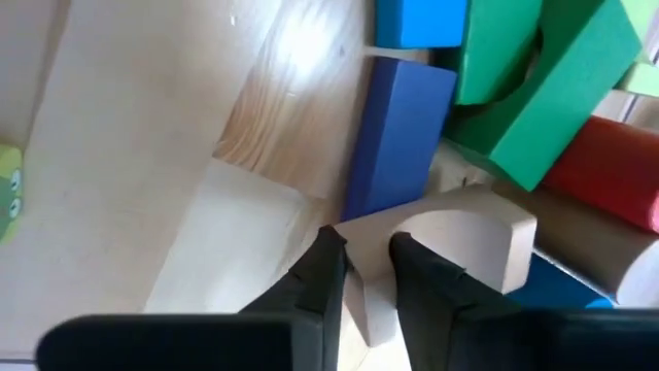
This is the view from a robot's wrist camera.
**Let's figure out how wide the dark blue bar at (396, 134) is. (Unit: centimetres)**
The width of the dark blue bar at (396, 134) is 2.7 cm.

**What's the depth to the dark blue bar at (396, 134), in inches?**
The distance from the camera to the dark blue bar at (396, 134) is 4.3 in.

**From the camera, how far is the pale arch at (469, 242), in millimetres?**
Relative to the camera, the pale arch at (469, 242) sits at a depth of 115 mm.

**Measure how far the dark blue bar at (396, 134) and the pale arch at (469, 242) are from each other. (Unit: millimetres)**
From the dark blue bar at (396, 134) to the pale arch at (469, 242) it is 46 mm.

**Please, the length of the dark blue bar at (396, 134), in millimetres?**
The estimate for the length of the dark blue bar at (396, 134) is 50 mm.

